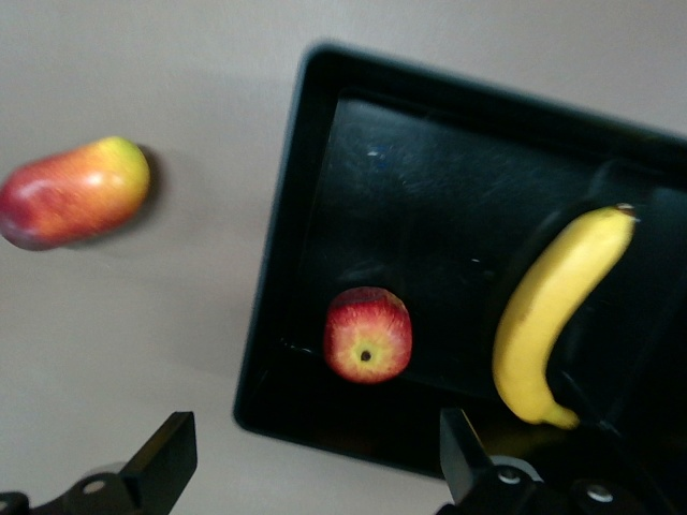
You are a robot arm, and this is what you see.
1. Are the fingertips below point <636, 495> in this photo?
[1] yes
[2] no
2
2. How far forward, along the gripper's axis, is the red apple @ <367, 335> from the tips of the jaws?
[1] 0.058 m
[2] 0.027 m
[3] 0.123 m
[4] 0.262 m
3
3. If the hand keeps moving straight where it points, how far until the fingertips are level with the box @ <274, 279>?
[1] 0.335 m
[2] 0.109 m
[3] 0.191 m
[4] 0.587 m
2
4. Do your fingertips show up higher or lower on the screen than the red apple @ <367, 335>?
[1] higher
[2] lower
2
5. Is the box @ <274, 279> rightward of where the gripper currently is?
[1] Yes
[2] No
2
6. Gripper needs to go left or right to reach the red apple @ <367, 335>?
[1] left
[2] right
2
